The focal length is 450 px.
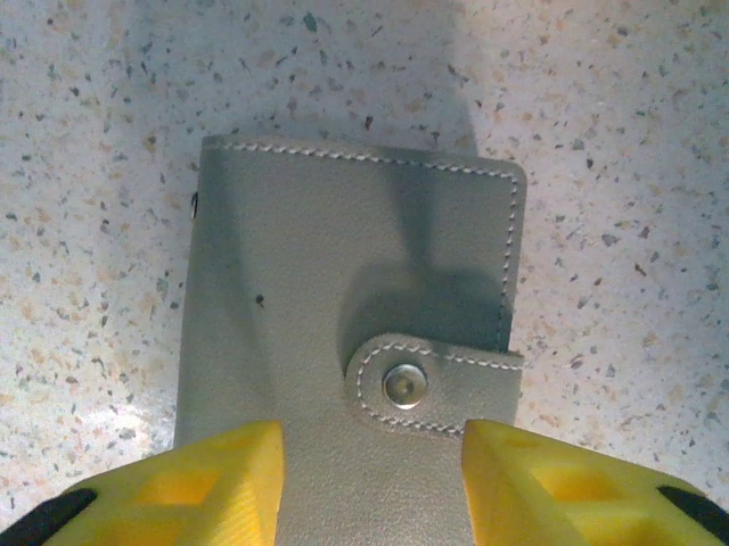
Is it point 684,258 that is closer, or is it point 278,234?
point 278,234

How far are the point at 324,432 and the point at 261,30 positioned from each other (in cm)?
10.2

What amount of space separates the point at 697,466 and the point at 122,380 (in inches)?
6.31

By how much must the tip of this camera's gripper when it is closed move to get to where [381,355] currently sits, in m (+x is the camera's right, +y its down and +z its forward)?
(0.002, -0.018, 0.004)

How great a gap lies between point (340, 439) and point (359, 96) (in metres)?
0.086

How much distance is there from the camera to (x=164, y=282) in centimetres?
11.8

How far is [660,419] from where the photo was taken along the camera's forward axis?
0.123 metres

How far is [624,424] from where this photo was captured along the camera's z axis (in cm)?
12.2

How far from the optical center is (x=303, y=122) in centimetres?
11.6

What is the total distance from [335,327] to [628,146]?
0.300 ft

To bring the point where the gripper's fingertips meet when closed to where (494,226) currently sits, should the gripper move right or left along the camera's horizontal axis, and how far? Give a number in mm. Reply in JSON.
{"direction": "right", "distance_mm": 28}

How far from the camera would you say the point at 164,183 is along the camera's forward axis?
0.116 metres

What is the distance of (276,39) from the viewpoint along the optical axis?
114 mm

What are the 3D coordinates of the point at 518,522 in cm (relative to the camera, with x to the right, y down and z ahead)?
(2.1, 3.4, 6.1)

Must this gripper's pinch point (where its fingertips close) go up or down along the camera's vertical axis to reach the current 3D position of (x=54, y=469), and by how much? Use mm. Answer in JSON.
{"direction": "down", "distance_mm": 18}

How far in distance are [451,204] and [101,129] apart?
0.302 ft

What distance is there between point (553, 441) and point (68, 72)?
0.142 metres

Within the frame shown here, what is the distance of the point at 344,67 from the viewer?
0.115 meters

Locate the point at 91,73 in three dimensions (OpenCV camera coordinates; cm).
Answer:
(-7.1, -5.3, 11.4)

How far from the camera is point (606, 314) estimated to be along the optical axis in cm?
12.0

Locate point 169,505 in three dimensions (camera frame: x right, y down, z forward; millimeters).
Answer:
(-27, 31, 60)

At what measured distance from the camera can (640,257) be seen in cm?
12.0

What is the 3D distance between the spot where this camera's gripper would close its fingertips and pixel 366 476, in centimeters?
1.9
